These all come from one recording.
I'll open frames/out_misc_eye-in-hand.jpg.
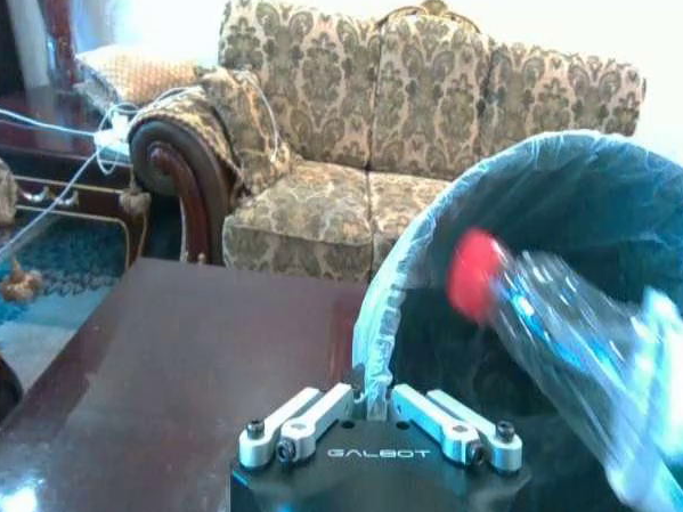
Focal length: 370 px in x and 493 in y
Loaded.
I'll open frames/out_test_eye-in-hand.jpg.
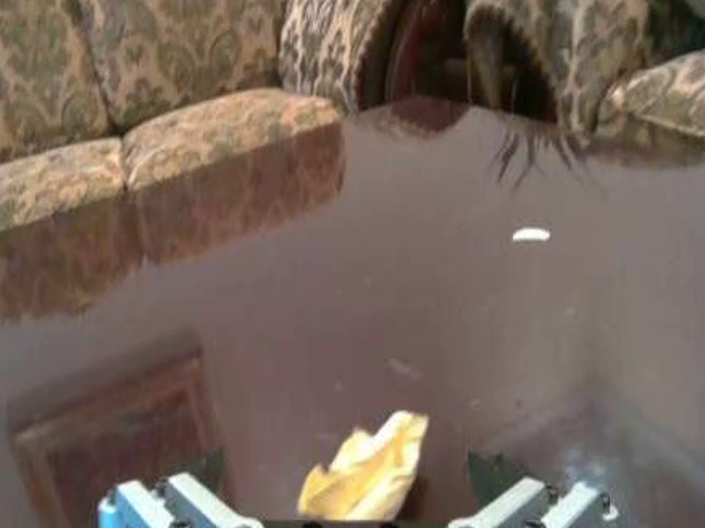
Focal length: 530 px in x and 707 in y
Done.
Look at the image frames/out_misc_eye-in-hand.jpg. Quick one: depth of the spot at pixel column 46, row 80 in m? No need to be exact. about 2.0 m
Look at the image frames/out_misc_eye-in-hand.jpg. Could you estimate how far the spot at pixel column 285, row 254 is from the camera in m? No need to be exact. about 1.3 m
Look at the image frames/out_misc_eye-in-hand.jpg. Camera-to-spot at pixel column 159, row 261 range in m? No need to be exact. about 0.9 m
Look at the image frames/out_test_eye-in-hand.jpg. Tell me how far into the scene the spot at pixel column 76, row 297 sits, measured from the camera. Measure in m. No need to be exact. about 0.4 m
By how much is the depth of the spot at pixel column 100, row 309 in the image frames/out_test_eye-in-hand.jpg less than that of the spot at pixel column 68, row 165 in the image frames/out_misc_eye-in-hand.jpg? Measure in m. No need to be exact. 0.9 m
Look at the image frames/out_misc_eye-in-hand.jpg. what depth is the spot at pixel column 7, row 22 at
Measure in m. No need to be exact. about 1.9 m
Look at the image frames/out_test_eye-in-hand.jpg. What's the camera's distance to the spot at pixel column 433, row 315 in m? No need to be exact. about 0.3 m
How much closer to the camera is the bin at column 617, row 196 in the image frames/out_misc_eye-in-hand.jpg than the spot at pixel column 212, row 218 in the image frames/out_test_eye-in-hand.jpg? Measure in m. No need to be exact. 0.3 m
